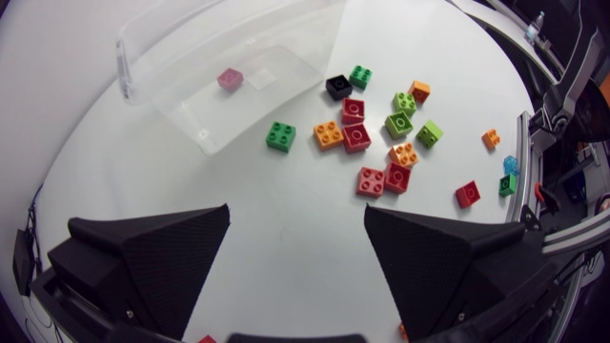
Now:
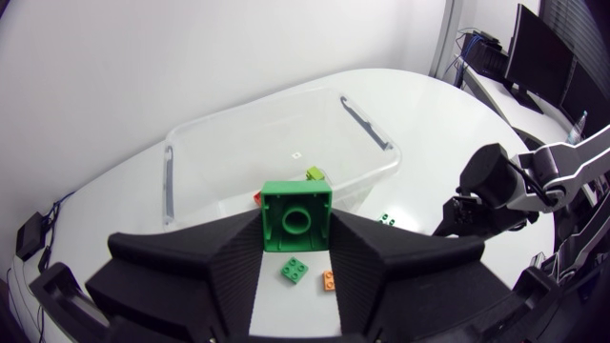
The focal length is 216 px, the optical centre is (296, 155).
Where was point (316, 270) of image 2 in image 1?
[305, 128]
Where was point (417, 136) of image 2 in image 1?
[369, 11]
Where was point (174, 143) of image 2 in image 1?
[124, 38]
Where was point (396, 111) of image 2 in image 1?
out of view
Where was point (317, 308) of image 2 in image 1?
[320, 172]
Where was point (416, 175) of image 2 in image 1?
[378, 39]
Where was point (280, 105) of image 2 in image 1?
out of view
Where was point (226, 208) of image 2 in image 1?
[191, 106]
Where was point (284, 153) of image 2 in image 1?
[239, 31]
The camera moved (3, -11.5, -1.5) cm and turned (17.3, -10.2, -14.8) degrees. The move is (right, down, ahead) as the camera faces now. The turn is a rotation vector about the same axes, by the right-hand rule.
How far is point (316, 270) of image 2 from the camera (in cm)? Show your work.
Same point in image 1: (305, 128)
Lens distortion: too large to triangulate
Depth by eye: about 31.1 cm
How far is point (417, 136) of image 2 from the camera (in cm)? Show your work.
Same point in image 1: (369, 11)
Lens distortion: too large to triangulate
Depth by eye: about 51.1 cm
